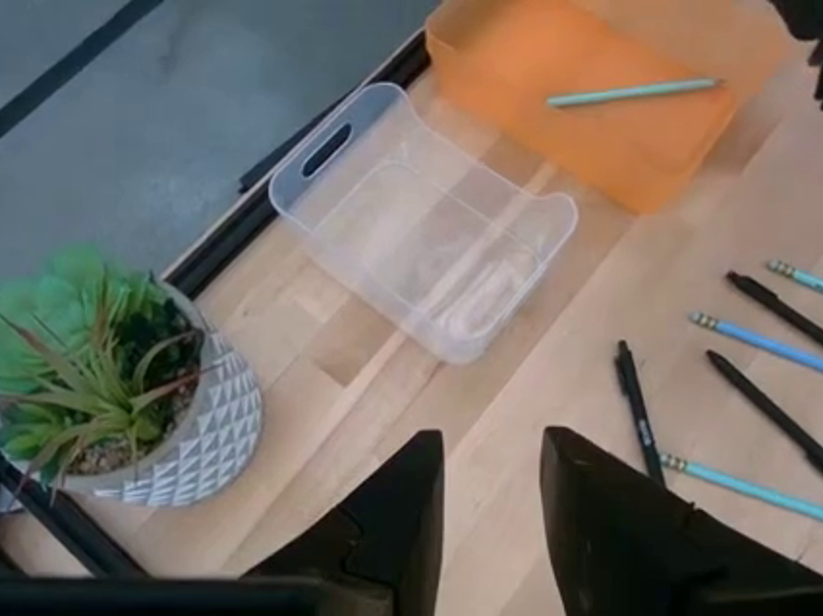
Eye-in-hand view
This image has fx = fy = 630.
After a 0.4 metres push forward along its pointing axis, is the end effector still shy of the black pen at (820,456)?
A) Yes
B) No
=> B
lateral offset of the black pen at (820,456) from the gripper fingers?
A) left 0.28 metres
B) right 0.28 metres
=> B
